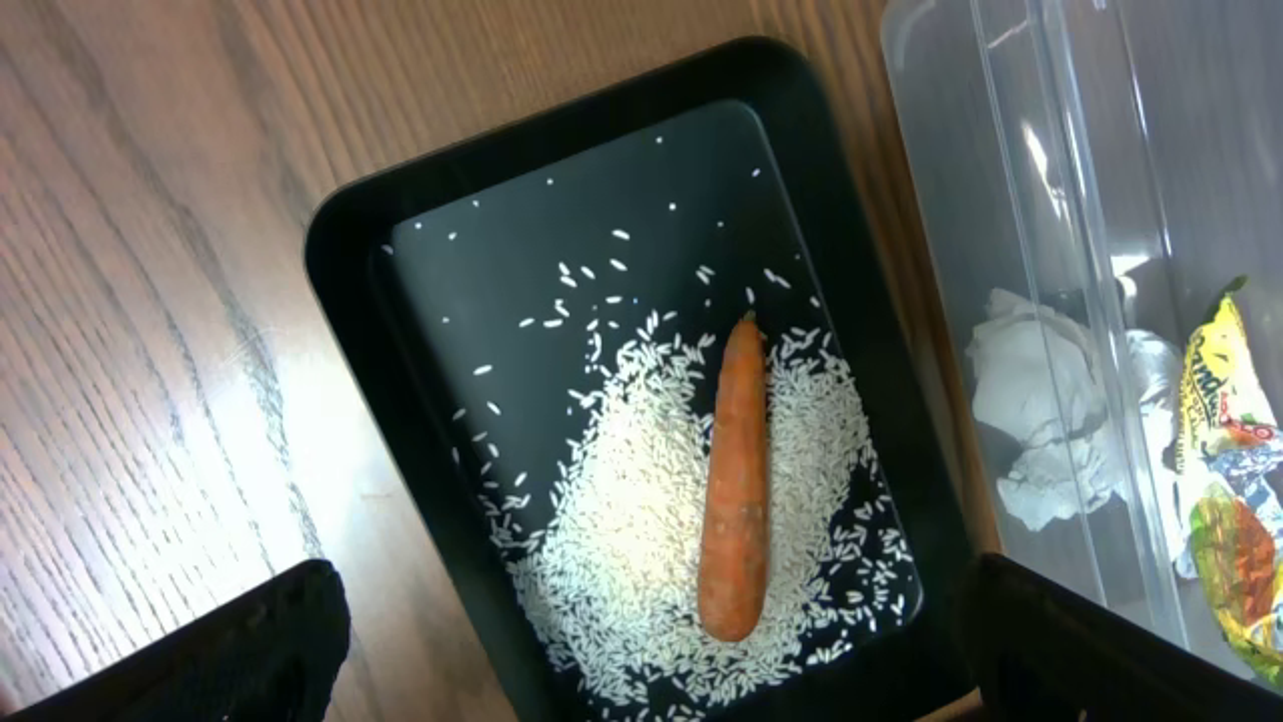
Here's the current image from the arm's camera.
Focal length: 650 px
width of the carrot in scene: 2.2 centimetres
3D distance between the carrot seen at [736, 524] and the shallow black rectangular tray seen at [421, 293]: 15.3 centimetres
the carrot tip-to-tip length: 12.9 centimetres
